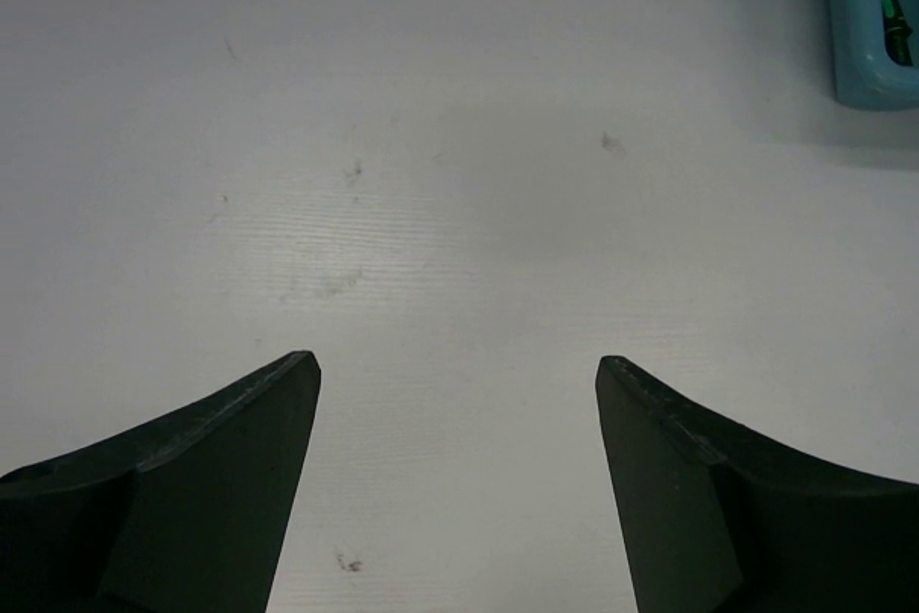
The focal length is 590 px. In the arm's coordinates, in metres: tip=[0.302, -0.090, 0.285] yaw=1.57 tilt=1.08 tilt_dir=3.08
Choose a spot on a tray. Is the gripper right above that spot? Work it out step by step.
Tray: at (848, 18)
Spot straight below the gripper: (424, 399)
Error right in the image: about 0.278 m
Error up in the image: about 0.254 m
Image right, in the arm's axes = (cos(yaw), sin(yaw)) = (cos(1.57), sin(1.57)) = (0.001, 1.000)
Image up, in the arm's axes = (-sin(yaw), cos(yaw)) = (-1.000, 0.001)
Move = error right * image right + error up * image up = 0.278 * (0.001, 1.000) + 0.254 * (-1.000, 0.001) = (-0.254, 0.278) m
Target = tip + move = (0.302, -0.090) + (-0.254, 0.278) = (0.048, 0.188) m
Length of the move = sqrt((-0.254)^2 + 0.278^2) = 0.377 m
Lined up (within 0.02 m)? 0.377 >= 0.02, so no
